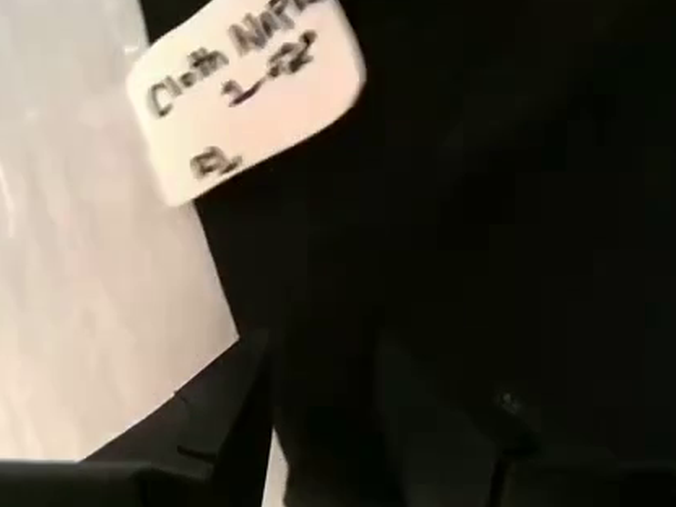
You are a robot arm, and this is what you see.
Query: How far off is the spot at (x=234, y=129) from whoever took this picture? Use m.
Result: Around 0.109 metres.
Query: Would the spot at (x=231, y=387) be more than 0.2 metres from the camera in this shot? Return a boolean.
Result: False
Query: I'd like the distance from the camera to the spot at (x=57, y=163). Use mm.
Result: Around 121 millimetres.
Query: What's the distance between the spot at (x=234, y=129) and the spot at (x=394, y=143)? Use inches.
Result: Around 1.3 inches.
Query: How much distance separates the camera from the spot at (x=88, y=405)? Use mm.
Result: Around 124 millimetres.
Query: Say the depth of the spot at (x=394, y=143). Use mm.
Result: Around 107 millimetres.
